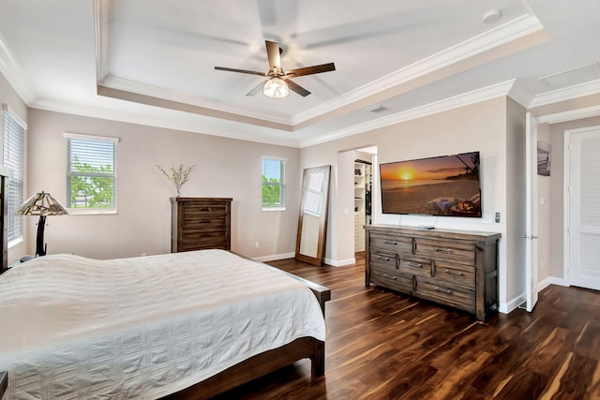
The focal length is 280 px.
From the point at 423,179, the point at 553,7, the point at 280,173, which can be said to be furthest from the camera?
the point at 280,173

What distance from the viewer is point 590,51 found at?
8.48 ft

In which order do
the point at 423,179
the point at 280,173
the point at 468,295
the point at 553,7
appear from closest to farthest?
the point at 553,7 → the point at 468,295 → the point at 423,179 → the point at 280,173

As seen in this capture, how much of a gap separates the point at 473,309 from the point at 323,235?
3053mm

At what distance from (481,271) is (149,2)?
13.6ft

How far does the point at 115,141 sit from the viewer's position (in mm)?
4527

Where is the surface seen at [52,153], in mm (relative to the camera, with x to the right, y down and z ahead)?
(-3580, -679, 4074)

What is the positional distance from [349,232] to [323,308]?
12.6ft

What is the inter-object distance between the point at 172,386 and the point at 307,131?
15.5 feet

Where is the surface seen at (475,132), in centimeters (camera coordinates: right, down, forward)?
(224, -86, 358)

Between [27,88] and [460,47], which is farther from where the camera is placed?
[27,88]

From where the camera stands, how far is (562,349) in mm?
2555

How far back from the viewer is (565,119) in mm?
3861

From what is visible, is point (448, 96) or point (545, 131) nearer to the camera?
point (448, 96)

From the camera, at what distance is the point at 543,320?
3.17 m

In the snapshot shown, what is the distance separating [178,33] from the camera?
9.06 ft

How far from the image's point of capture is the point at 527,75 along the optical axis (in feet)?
10.0

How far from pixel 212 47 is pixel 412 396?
3.61 meters

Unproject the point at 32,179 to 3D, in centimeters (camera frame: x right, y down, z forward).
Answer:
(-375, -29, 394)

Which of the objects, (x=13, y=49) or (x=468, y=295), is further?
(x=468, y=295)

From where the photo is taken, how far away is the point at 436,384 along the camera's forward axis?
2.07 m

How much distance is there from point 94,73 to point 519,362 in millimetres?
5047

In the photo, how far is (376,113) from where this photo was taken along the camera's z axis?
14.3 ft
